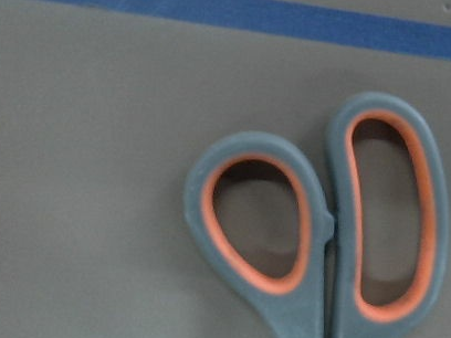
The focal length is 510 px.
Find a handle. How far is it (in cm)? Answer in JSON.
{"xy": [366, 327], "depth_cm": 16.4}
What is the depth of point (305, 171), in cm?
15.7
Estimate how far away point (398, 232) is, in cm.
16.7
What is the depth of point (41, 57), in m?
0.149
